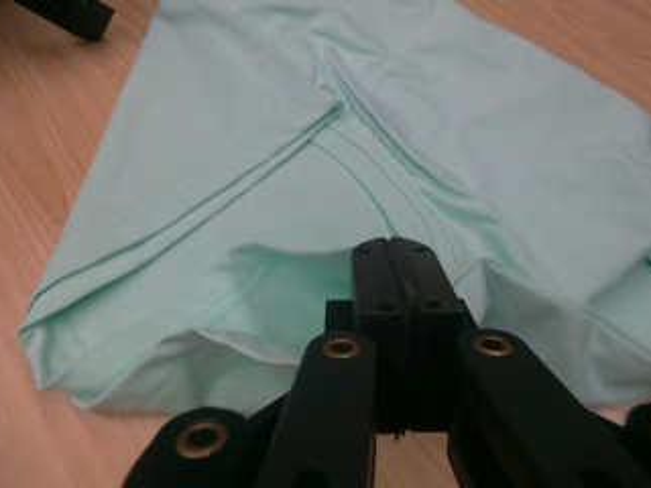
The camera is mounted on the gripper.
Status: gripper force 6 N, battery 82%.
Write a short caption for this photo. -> Robot gripper reaching for fabric
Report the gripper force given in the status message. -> The gripper force is 6 N.
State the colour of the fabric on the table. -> The fabric is pale mint green.
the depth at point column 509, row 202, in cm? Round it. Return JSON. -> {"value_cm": 19}
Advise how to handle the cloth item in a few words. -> Pinch an edge and lift gently
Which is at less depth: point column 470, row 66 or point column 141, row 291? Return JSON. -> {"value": "point column 141, row 291"}
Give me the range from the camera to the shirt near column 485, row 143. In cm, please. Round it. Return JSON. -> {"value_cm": 21}
